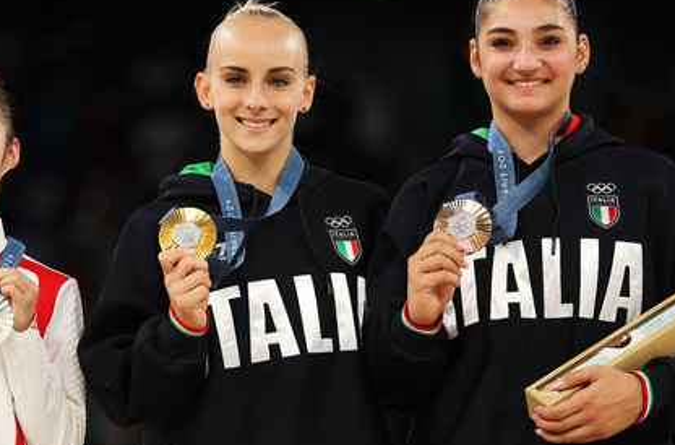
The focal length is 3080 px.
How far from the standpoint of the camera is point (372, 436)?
6.62 metres

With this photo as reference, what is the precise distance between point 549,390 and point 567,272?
0.42m

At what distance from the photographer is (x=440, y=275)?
20.5ft

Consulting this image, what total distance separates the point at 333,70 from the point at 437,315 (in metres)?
14.3

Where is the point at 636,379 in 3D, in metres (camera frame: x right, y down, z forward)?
(0.61, 0.32, 6.27)

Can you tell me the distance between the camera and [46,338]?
268 inches

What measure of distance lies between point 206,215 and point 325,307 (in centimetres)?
36

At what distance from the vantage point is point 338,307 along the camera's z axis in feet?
22.0

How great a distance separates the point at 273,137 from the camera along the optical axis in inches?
270

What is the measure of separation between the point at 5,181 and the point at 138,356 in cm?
162

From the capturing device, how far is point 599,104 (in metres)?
19.7

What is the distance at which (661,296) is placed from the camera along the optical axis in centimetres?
668

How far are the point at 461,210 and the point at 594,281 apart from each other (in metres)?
0.35

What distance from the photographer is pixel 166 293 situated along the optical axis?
6.79m

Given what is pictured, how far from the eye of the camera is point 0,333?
6.36 metres

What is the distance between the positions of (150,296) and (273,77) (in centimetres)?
56

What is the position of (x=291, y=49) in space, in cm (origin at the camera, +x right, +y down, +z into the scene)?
(-10, -39, 688)

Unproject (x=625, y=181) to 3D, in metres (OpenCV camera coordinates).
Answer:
(0.63, -0.09, 6.79)
